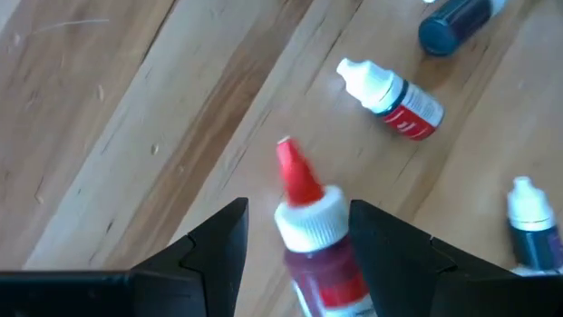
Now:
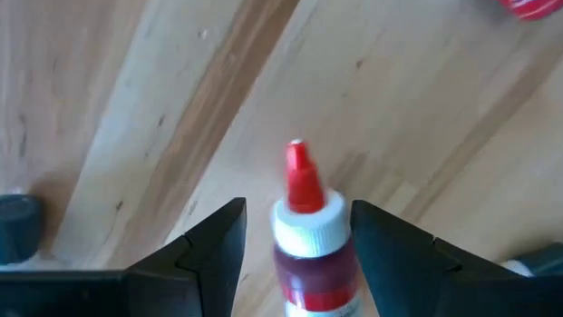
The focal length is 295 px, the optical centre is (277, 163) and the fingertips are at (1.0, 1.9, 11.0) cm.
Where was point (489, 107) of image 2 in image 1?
[409, 190]
